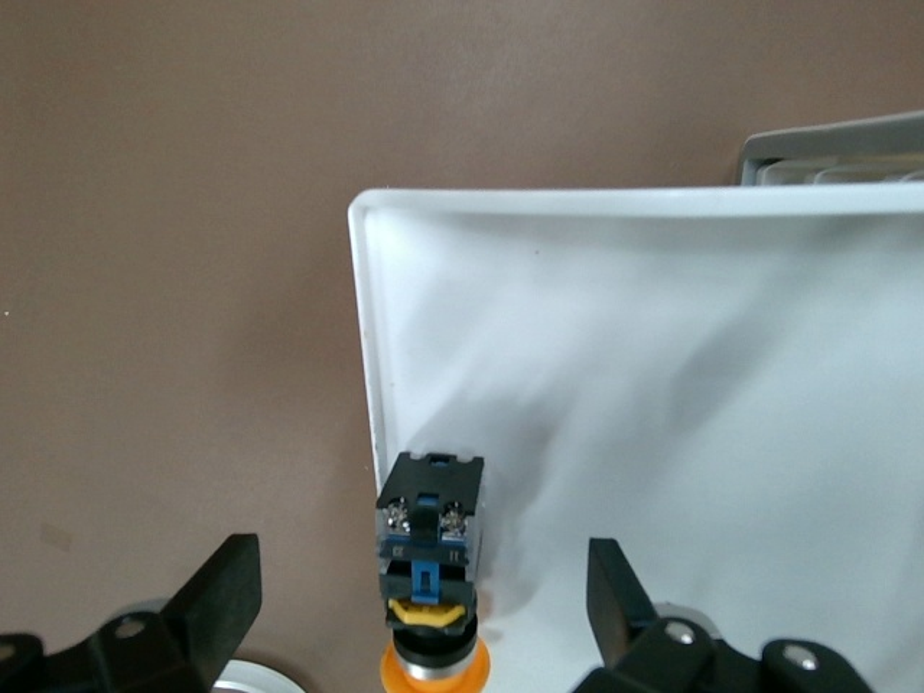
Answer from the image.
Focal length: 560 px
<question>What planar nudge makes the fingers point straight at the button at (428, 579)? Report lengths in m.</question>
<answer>Left: 0.001 m / down: 0.017 m.</answer>
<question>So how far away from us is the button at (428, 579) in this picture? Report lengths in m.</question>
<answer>0.181 m.</answer>
